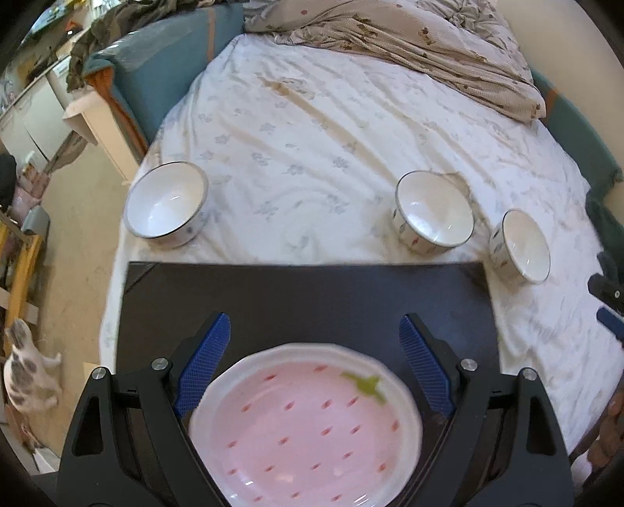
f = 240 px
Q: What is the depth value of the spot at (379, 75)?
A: roughly 532 mm
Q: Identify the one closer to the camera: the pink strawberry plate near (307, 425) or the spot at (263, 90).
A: the pink strawberry plate near (307, 425)
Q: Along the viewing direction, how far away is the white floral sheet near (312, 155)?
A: roughly 352 mm
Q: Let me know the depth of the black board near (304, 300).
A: roughly 254 mm
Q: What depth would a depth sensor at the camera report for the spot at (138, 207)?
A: roughly 245 mm
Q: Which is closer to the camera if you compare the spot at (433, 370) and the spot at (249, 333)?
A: the spot at (433, 370)
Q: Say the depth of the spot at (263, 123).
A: roughly 374 mm
